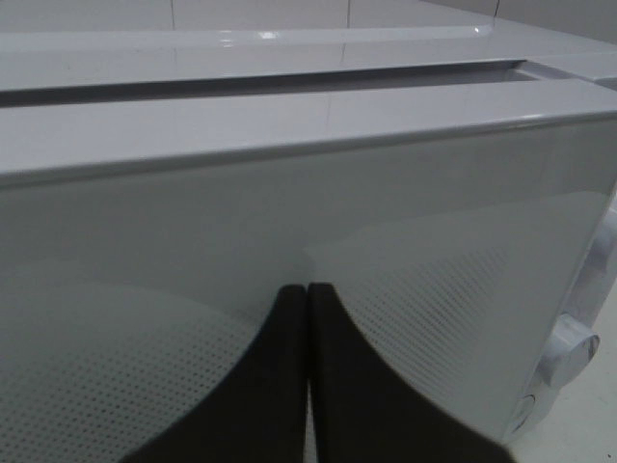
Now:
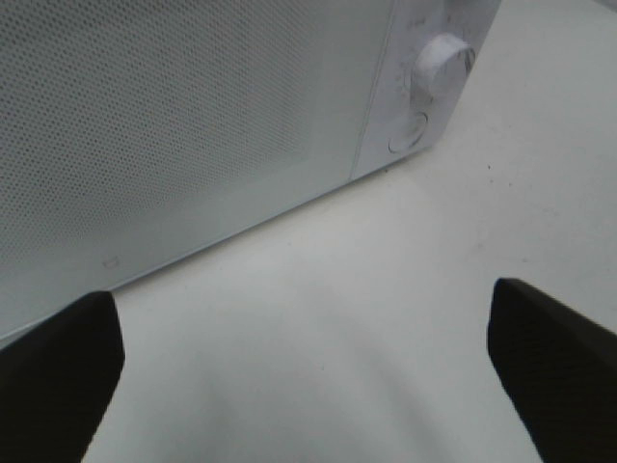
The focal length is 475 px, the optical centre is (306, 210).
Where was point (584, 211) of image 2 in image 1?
out of view
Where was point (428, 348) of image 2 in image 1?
out of view
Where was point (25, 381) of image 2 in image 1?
on the gripper
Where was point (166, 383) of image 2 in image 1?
out of view
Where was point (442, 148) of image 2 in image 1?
[547, 424]
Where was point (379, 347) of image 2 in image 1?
out of view
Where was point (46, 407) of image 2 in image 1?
on the gripper
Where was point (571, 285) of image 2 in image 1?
out of view
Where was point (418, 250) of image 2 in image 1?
out of view
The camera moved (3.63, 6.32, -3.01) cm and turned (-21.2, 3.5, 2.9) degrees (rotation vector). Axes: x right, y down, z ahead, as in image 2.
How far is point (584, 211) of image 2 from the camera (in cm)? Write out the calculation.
In image 1: out of view, so can't triangulate
Depth ≈ 37.4 cm
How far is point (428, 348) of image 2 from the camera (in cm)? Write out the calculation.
In image 1: out of view, so can't triangulate
Depth ≈ 29.3 cm
